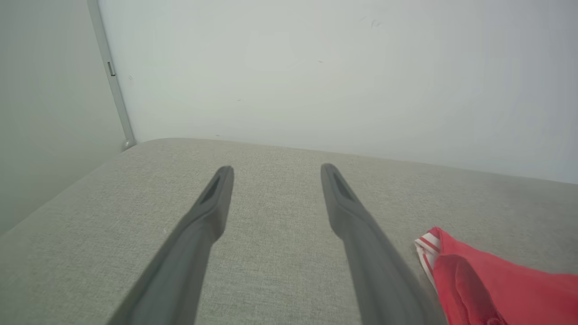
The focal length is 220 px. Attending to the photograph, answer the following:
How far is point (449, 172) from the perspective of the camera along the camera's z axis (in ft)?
1.39

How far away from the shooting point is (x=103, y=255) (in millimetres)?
216

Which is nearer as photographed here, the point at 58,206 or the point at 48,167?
the point at 58,206

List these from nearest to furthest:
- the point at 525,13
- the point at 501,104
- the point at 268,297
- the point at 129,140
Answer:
the point at 268,297
the point at 525,13
the point at 501,104
the point at 129,140

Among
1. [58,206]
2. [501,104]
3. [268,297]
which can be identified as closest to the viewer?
[268,297]

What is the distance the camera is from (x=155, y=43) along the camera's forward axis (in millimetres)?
553

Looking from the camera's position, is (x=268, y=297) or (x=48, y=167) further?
(x=48, y=167)

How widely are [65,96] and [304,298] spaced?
25.31 inches

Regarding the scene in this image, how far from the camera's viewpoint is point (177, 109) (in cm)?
64.2

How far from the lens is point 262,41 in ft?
1.73

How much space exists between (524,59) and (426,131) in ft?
0.85

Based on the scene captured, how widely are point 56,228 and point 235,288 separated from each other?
229 millimetres

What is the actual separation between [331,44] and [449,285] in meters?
0.50

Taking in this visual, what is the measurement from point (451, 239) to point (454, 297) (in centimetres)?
6.2

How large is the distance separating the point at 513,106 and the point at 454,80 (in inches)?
7.03

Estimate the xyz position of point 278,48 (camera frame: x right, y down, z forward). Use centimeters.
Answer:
(-2.2, -25.8, 53.0)

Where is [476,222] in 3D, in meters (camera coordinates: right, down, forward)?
(0.257, 0.092, 0.291)

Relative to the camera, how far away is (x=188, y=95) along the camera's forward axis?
24.26 inches

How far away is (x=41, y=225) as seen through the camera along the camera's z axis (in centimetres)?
24.7

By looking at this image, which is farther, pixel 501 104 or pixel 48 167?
pixel 501 104

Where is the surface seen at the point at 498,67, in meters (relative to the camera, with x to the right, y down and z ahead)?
(0.492, -0.205, 0.492)

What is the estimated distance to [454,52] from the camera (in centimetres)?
48.9

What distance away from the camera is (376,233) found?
0.224 feet
